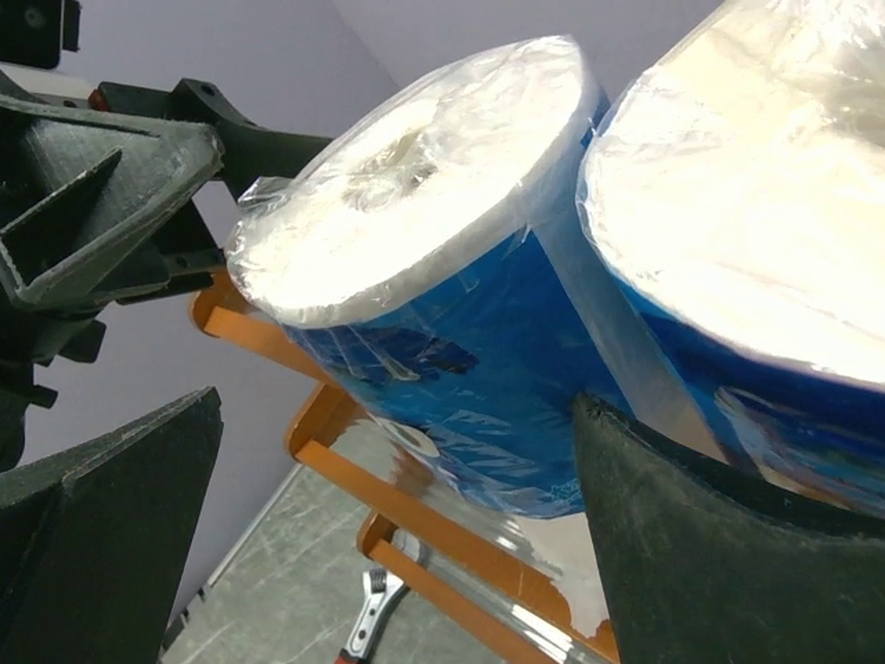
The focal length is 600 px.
The straight-line distance between the gripper tips and the blue-wrapped paper towel roll near 389,259 is 0.039 m.
